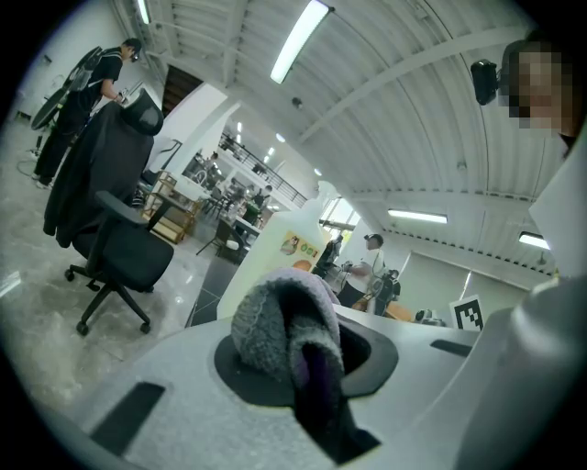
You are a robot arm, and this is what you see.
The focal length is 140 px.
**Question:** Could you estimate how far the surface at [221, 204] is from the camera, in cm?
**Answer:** It's roughly 358 cm from the lens.

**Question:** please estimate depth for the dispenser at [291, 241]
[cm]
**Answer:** The dispenser at [291, 241] sits about 21 cm away.

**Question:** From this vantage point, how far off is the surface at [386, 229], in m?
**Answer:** The depth is 4.30 m.

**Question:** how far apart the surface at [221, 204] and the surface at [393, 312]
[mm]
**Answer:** 5140 mm

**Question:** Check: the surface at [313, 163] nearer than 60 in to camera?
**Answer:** No.

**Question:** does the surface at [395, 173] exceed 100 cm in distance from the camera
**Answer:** Yes.

